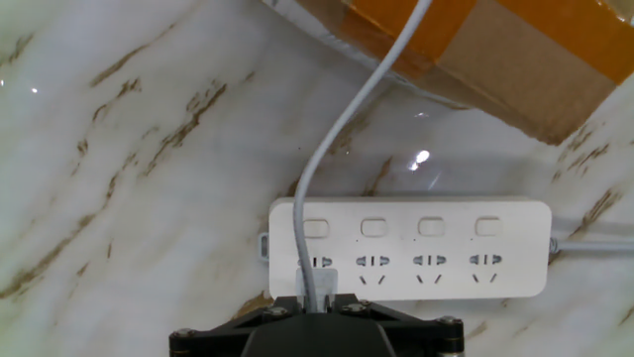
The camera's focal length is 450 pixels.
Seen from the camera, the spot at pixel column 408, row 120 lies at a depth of 346mm.
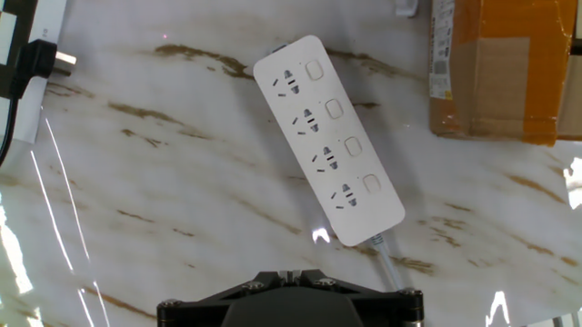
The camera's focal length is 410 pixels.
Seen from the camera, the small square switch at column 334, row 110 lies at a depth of 402mm.
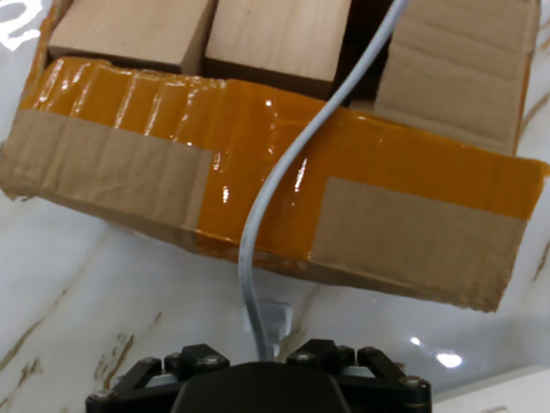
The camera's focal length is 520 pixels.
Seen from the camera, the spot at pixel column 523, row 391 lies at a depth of 289mm.
